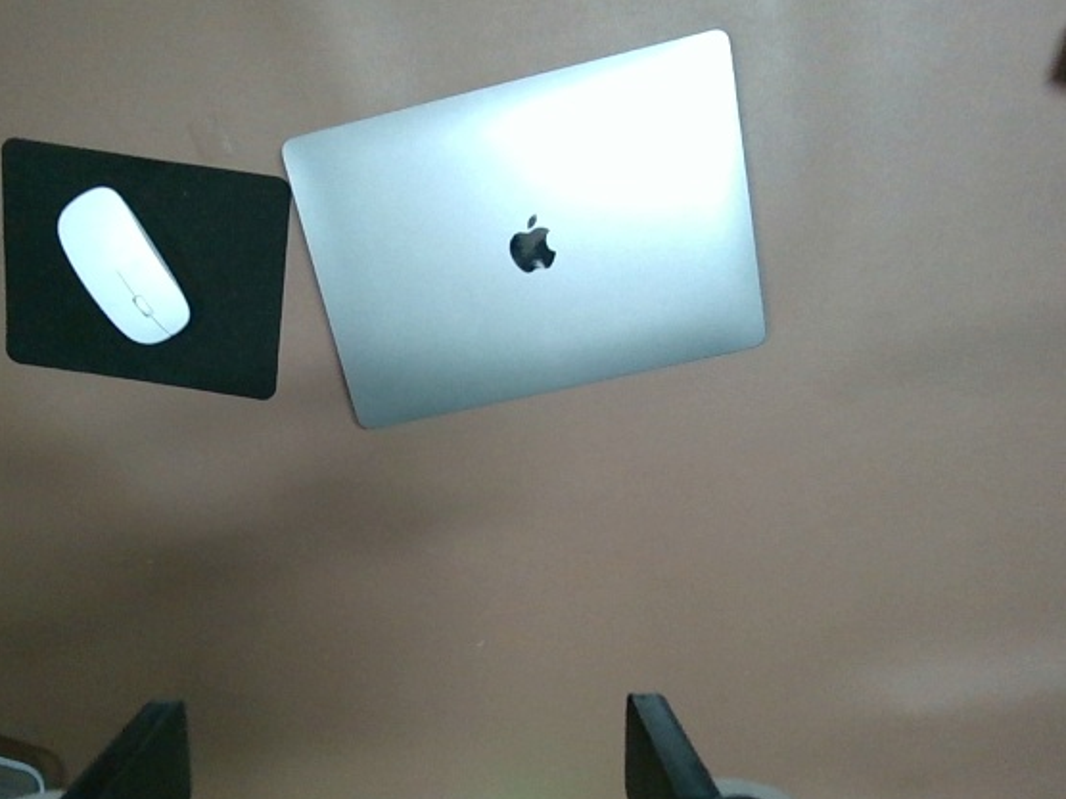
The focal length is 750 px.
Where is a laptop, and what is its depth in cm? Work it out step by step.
Pixel: (535, 234)
Edges: (320, 292), (746, 185)
Size in the image = sqrt((746 - 320)**2 + (292 - 185)**2) = 439 px
True size ~ 30.3 cm
Distance from the camera = focal length * true size / size in the image = 750 * 30.3 / 439 = 51.8 cm
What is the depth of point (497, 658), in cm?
61.8
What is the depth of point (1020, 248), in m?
0.51
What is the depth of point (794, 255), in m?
0.52
